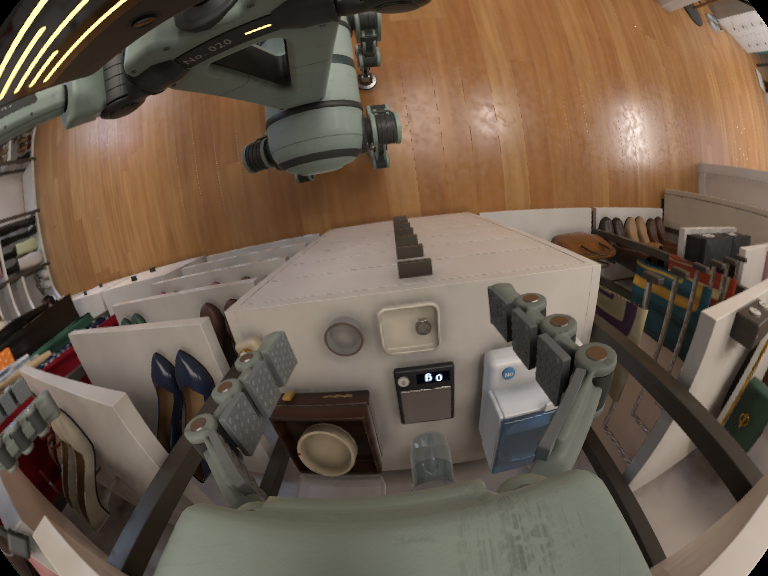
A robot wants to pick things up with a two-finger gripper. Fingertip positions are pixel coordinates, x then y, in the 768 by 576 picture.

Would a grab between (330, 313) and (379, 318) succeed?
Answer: No

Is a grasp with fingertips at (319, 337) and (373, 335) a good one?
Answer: Yes

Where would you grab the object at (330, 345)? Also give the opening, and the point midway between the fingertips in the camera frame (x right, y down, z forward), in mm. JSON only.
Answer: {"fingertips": [[319, 326], [370, 341]], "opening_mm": 82, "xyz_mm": [-60, 70, 423]}

